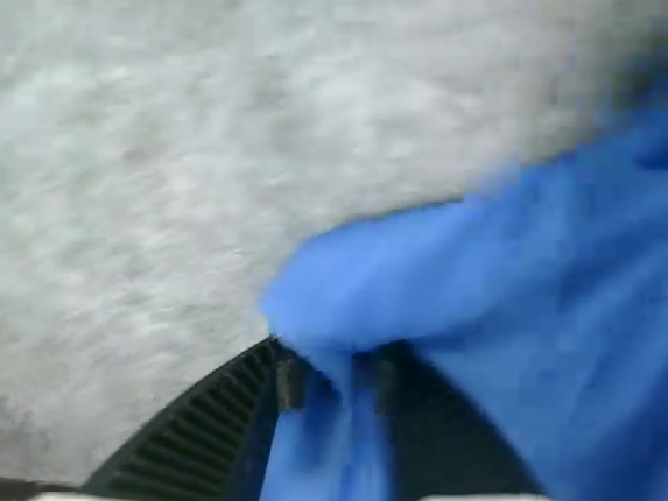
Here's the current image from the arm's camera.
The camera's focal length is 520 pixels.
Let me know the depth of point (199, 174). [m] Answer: 0.103
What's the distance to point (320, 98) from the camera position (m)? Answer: 0.096
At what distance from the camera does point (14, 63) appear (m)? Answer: 0.095
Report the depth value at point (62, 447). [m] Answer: 0.137
